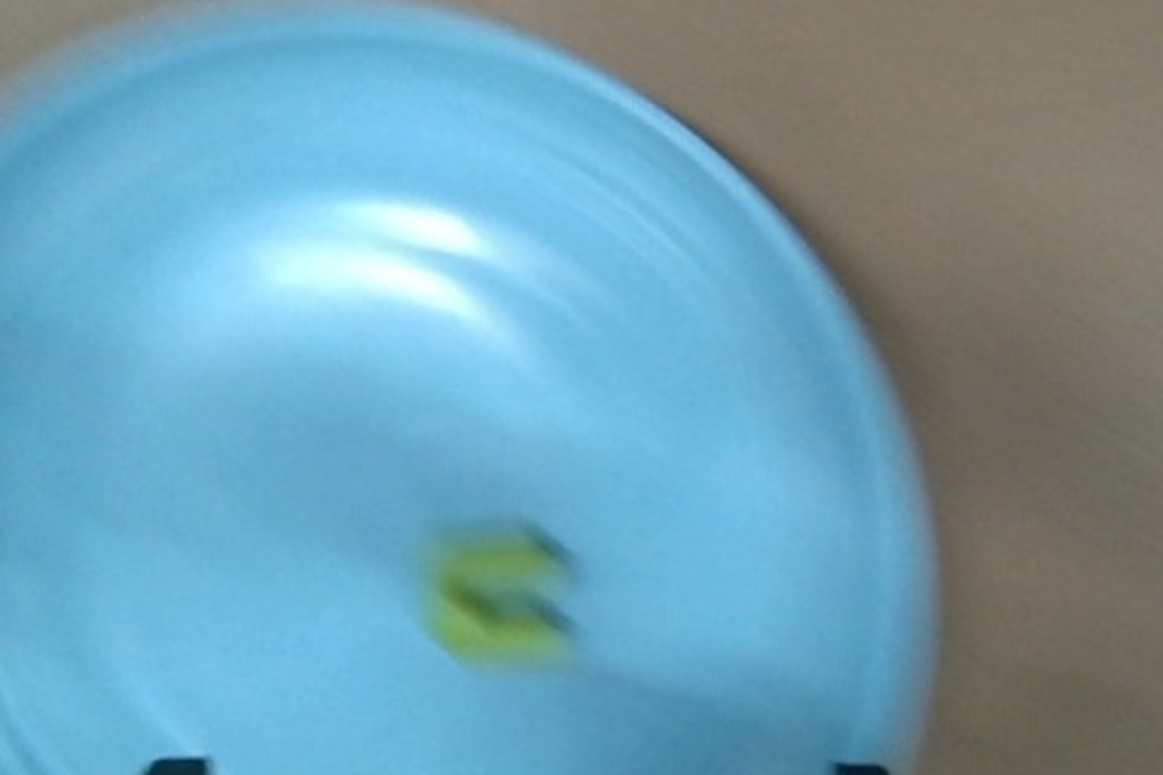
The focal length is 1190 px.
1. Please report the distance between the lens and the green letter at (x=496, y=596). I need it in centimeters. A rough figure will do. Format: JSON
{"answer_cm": 22}
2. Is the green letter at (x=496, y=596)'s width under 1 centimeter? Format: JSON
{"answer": false}
